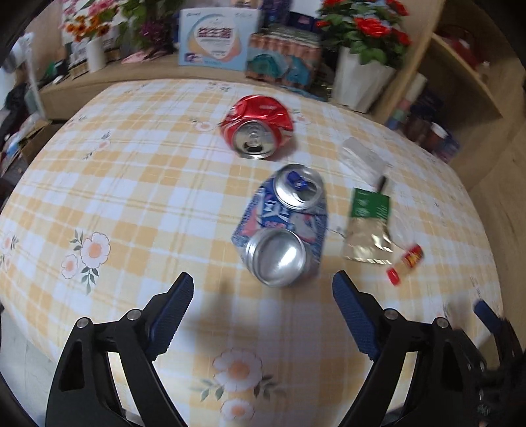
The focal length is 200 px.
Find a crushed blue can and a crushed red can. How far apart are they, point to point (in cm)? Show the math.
Crushed blue can: at (278, 237), depth ≈ 17.1 cm
Crushed red can: at (256, 126), depth ≈ 21.3 cm
Gap across the image ≈ 12.2 cm
Depth gap = 21.3 - 17.1 = 4.2 cm
Distance = √(gap across the image² + depth gap²) = √(12.2² + 4.2²) = 12.9 cm
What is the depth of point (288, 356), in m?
0.138
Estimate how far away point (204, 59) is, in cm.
51.5
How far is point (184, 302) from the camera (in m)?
0.095
